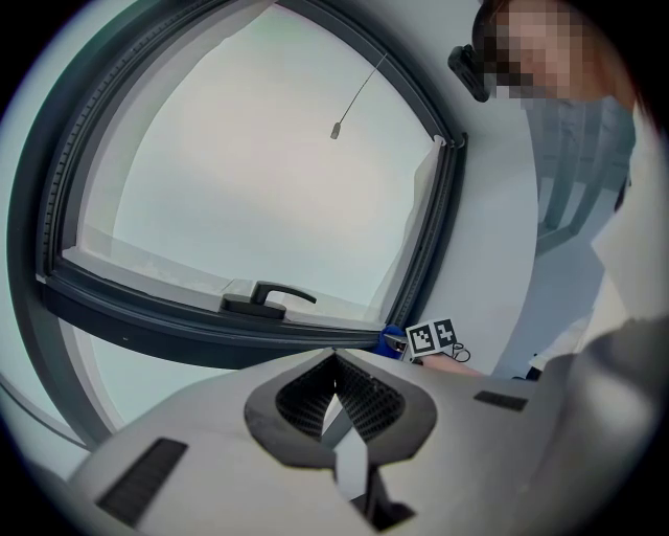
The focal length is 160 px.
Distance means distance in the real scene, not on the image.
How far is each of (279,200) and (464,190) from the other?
1.945 feet

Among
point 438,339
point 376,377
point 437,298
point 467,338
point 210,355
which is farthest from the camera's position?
point 437,298

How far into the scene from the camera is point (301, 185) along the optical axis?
27.9 centimetres

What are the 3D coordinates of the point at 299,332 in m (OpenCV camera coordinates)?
(-0.065, 0.121, 0.292)

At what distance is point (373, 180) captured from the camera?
1.169ft

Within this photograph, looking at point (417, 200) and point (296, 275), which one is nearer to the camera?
point (296, 275)

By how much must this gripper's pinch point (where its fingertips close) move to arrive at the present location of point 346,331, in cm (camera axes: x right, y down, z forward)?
(2.5, 9.6, 26.0)

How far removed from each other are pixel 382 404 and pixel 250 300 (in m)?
0.261

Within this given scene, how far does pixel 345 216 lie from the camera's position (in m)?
0.344

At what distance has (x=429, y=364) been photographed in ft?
0.839

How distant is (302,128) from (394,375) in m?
0.384

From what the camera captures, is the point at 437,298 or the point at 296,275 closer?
the point at 296,275

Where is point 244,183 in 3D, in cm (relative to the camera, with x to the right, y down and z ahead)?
(-15.0, -14.6, 22.9)

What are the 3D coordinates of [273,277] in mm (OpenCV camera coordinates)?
(-117, 16, 299)

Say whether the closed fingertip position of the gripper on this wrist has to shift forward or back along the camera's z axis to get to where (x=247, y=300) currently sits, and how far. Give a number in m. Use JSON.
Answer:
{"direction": "forward", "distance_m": 0.144}

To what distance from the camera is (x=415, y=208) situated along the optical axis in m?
0.453

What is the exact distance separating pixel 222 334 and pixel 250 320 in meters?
0.051

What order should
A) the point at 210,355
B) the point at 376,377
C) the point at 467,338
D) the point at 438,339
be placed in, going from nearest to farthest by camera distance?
1. the point at 376,377
2. the point at 210,355
3. the point at 438,339
4. the point at 467,338

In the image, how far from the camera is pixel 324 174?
29.4 cm

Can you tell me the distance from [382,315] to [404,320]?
0.070 meters

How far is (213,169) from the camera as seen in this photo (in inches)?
7.74

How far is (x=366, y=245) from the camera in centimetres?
39.6

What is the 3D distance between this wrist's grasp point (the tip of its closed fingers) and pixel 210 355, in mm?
241

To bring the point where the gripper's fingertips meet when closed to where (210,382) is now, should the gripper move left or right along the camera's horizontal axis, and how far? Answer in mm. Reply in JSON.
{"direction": "left", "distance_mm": 69}

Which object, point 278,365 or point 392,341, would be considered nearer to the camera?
point 278,365

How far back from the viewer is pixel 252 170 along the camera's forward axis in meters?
0.229

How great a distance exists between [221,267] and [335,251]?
232mm
